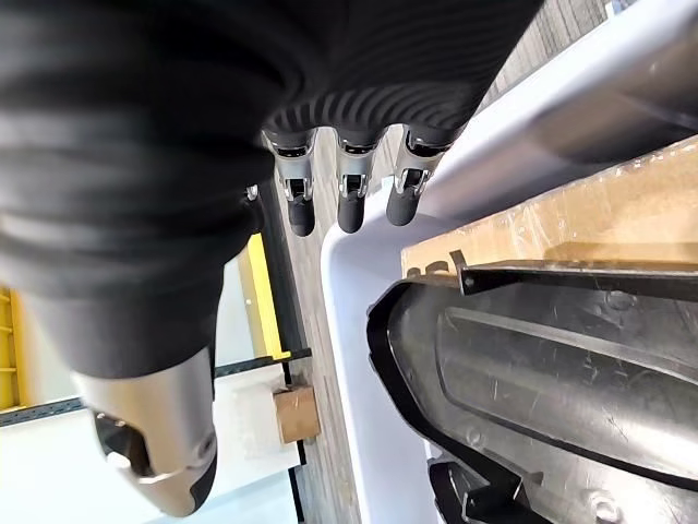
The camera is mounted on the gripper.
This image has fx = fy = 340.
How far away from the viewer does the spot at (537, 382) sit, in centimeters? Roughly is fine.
19
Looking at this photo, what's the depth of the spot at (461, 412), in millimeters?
242
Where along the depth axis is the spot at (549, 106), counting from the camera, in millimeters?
141
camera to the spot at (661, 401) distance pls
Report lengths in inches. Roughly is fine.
6
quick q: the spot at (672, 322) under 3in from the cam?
no
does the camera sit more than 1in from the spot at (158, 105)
yes
